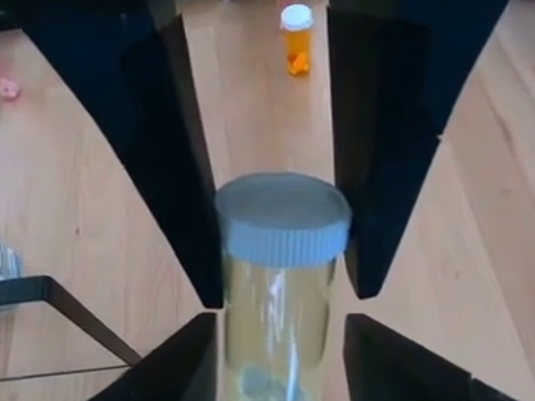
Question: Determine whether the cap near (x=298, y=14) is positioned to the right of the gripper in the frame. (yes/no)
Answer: yes

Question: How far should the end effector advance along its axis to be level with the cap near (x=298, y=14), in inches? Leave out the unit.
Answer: 15.0

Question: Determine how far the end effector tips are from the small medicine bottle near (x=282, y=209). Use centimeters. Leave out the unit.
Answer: 3.4

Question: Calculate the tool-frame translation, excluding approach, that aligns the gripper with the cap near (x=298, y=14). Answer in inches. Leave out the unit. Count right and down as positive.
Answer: (1.8, -4.2)

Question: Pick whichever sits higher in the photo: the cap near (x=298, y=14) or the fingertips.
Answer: the cap near (x=298, y=14)

